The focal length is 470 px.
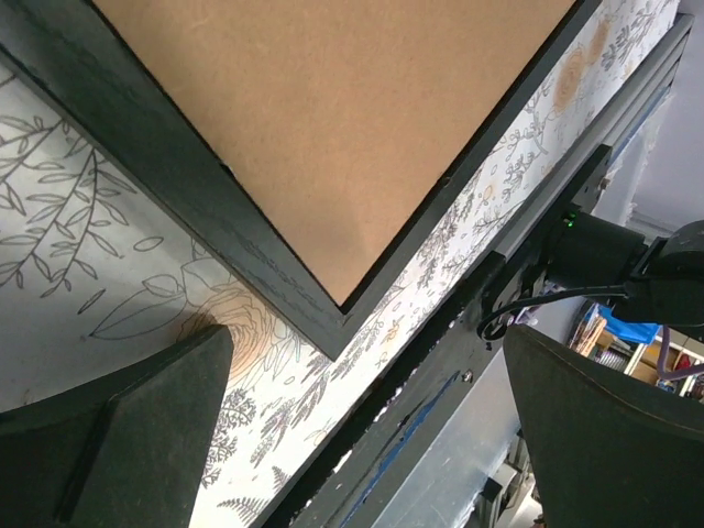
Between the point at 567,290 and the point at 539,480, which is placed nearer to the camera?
the point at 539,480

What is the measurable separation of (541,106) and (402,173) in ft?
0.494

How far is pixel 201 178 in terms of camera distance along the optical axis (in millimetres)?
108

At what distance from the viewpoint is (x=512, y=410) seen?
0.619 metres

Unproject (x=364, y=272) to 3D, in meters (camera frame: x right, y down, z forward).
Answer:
(0.005, 0.003, 0.179)

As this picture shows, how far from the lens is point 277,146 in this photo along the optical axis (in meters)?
0.124

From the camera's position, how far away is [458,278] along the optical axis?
0.935 feet

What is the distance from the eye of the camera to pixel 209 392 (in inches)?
5.14

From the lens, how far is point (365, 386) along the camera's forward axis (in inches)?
9.83

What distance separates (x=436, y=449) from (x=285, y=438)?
230 mm

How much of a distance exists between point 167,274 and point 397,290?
12.6 centimetres

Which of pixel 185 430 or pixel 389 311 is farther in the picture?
pixel 389 311

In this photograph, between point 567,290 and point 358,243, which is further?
point 567,290

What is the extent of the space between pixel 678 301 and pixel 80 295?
33.2 cm

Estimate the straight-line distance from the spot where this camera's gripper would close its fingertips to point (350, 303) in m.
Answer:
0.030

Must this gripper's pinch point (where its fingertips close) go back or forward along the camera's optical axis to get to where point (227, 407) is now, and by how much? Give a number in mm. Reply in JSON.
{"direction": "forward", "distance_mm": 22}

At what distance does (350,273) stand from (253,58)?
0.084m

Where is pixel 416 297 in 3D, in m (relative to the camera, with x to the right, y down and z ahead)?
(0.035, 0.018, 0.251)

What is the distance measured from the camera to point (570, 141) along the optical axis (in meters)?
0.341

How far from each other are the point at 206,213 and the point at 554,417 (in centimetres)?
9.4

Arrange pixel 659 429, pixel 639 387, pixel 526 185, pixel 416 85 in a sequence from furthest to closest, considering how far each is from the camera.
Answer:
pixel 526 185 → pixel 416 85 → pixel 639 387 → pixel 659 429

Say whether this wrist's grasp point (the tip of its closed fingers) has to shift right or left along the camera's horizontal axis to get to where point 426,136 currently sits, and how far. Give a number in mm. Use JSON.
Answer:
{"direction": "right", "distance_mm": 22}

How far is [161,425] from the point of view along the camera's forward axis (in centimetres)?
10.1

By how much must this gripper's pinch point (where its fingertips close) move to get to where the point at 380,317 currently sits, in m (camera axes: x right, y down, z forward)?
(0.008, 0.006, 0.081)

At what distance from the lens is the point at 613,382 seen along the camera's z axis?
0.091 m

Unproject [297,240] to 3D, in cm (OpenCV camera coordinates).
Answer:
(-1.6, -0.7, 14.5)

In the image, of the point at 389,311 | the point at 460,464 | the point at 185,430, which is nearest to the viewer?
the point at 185,430
